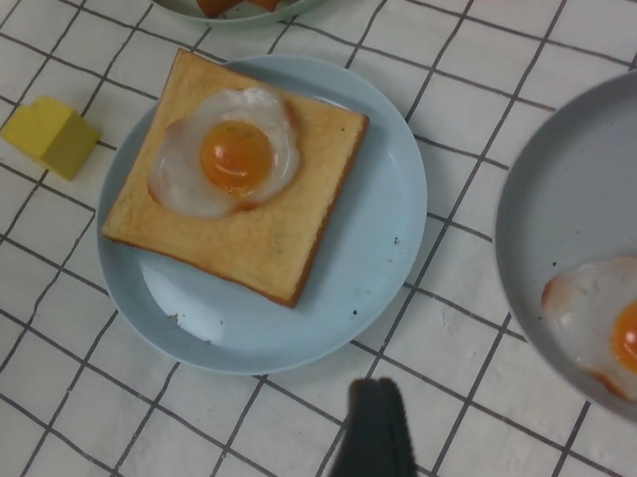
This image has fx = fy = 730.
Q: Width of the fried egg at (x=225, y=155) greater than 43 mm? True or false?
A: true
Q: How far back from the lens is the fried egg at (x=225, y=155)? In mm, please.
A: roughly 404 mm
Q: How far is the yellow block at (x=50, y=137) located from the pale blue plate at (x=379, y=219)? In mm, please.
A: roughly 202 mm
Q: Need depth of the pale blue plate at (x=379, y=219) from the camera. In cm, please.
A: roughly 40.6 cm
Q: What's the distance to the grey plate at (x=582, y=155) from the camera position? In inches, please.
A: roughly 15.2 in
